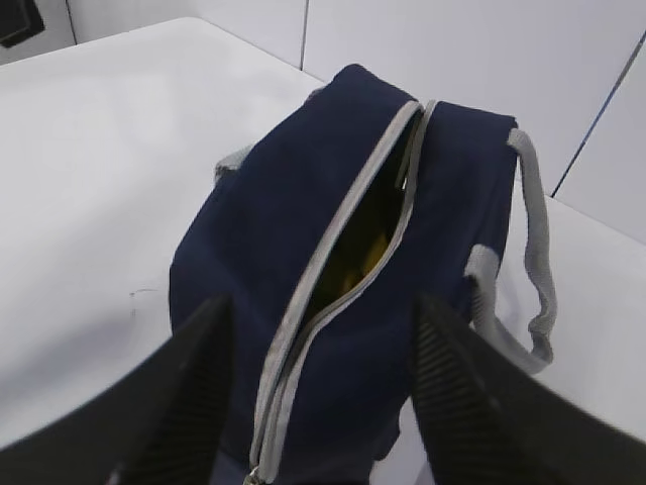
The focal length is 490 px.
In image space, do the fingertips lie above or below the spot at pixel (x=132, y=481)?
Above.
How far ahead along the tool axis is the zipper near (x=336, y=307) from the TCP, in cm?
Around 7.4 centimetres.
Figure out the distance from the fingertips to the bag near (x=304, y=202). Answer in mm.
Around 107 millimetres.
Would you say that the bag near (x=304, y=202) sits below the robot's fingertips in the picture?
No.
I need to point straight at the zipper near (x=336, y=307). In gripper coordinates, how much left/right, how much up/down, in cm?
0.8 centimetres to the right, 4.4 centimetres down.
